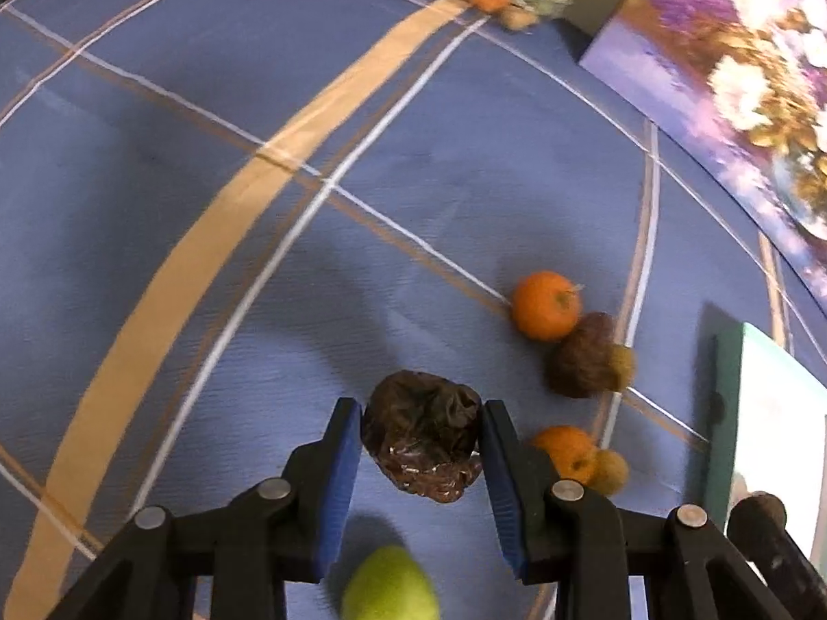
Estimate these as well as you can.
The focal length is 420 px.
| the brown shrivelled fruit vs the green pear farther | brown shrivelled fruit |
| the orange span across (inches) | 1.5 |
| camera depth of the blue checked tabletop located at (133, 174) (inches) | 7.1 |
